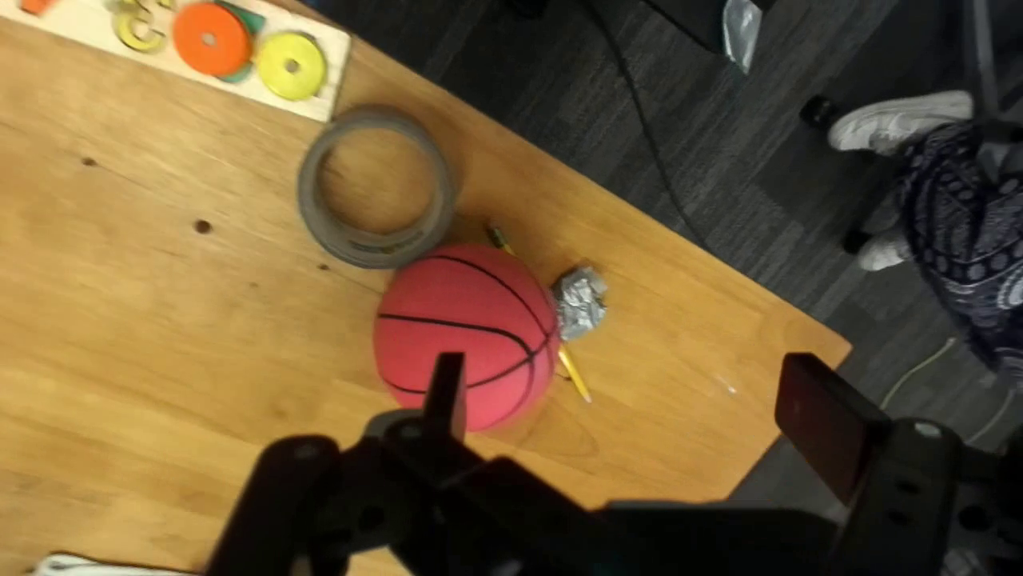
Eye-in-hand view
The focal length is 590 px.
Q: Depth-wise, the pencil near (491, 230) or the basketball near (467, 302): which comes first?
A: The basketball is closer to the camera.
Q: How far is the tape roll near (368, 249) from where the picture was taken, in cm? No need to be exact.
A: The camera is 37 cm from the tape roll near (368, 249).
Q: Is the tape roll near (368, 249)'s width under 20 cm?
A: Yes.
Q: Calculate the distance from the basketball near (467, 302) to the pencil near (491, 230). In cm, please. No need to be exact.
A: approx 10 cm
